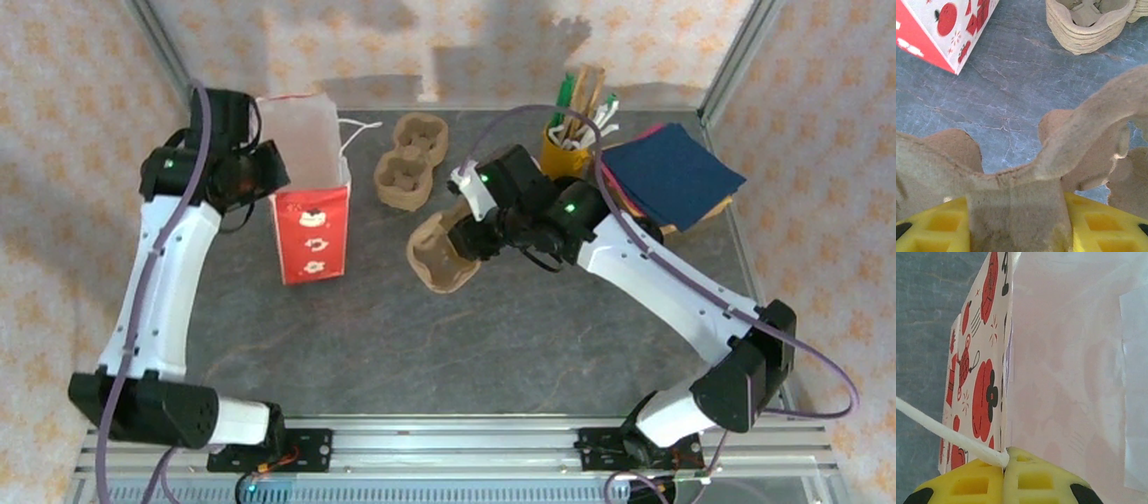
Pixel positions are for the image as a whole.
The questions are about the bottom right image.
What depth would a depth sensor at the camera report for the spot at pixel (985,256)? Report lengths in centimeters. No need to be exact. -> Roughly 42 cm
Which is farther from the spot the photo was taken from, the spot at pixel (935,411) or the spot at pixel (972,467)? -> The spot at pixel (935,411)
From the camera, how far is the spot at pixel (909,281)? Report lengths in centimeters. No need to be exact. -> Roughly 37 cm
What distance separates the spot at pixel (927,406) from the camera? Report lengths in centimeters. No need to be exact. -> Roughly 35 cm
If you stretched a string from the spot at pixel (930,447) straight to the spot at pixel (985,256), how long would it be? Report lengths in centimeters. No need to be exact. -> Roughly 37 cm
is the spot at pixel (930,447) closer than 20 cm to the camera
(yes/no) -> No
For this image, determine the depth of the spot at pixel (961,271). Report lengths in centimeters. No need to be exact. -> Roughly 40 cm
What's the length of the vector from the spot at pixel (972,467) to the spot at pixel (909,281)? Report lengths in centimeters. No need to be exact. -> Roughly 41 cm
